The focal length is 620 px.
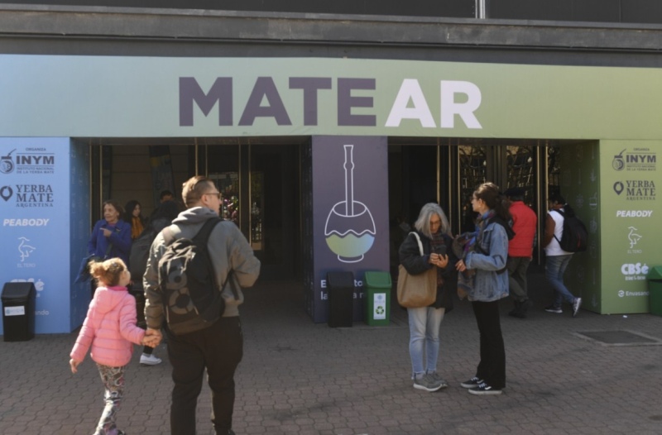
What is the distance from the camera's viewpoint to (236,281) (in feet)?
13.6

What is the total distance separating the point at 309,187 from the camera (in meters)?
9.29

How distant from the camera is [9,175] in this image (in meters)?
8.50

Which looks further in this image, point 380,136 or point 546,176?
point 546,176

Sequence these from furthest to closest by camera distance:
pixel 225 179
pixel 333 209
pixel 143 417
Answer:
1. pixel 225 179
2. pixel 333 209
3. pixel 143 417

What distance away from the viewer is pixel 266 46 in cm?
933

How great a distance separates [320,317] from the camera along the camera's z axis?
356 inches

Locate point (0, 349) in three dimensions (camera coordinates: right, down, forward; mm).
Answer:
(-4137, 1652, 7770)

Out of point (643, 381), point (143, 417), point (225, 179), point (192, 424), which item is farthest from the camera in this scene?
point (225, 179)

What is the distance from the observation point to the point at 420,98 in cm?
913

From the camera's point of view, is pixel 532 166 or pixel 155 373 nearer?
pixel 155 373

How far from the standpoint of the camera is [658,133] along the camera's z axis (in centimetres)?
972

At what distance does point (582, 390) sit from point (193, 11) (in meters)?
7.16

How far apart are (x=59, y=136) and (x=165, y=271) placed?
5585mm

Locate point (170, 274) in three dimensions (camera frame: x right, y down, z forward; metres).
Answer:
(-1.00, 0.35, 3.87)

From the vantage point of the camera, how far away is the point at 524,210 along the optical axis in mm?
9477

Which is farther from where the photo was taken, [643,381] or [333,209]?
[333,209]

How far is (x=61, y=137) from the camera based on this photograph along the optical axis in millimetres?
8562

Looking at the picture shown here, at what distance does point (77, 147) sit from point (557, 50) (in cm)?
754

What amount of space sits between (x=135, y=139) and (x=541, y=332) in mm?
6281

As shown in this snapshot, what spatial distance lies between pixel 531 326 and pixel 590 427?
158 inches

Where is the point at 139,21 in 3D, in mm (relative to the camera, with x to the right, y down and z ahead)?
(-2787, -2859, 9031)

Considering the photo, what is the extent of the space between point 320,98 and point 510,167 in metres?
7.47
